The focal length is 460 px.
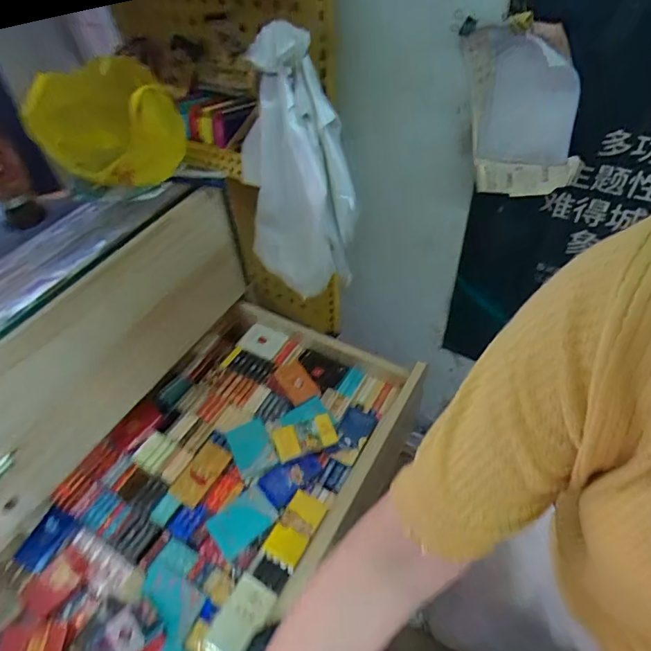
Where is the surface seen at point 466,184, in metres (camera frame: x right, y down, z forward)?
(0.254, -0.254, 0.833)

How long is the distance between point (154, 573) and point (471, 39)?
0.855 meters

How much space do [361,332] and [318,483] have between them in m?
0.457

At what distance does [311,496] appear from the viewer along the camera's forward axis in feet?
2.419

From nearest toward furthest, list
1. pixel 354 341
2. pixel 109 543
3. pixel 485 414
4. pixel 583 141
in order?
1. pixel 485 414
2. pixel 583 141
3. pixel 109 543
4. pixel 354 341

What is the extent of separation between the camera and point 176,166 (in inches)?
29.48

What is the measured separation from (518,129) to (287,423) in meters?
0.581

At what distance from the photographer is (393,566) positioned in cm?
34.6

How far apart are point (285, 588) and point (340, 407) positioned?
0.315 m

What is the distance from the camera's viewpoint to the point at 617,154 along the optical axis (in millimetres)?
616

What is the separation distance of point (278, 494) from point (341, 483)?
10.5cm

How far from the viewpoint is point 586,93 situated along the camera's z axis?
570mm

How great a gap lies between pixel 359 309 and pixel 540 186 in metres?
0.503

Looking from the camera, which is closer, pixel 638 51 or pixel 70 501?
pixel 638 51

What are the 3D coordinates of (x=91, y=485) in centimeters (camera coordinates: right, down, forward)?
(-38.9, 26.6, 76.9)

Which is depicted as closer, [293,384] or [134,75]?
[134,75]

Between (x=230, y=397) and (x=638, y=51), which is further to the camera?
(x=230, y=397)

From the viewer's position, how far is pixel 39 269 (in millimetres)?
775

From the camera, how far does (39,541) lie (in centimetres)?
70.8

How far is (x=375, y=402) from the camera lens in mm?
891

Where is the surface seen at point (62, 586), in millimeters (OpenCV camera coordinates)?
(-381, 379, 670)

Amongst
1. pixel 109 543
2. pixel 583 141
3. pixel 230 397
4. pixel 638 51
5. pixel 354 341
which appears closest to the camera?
pixel 638 51

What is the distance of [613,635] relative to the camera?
35.2cm
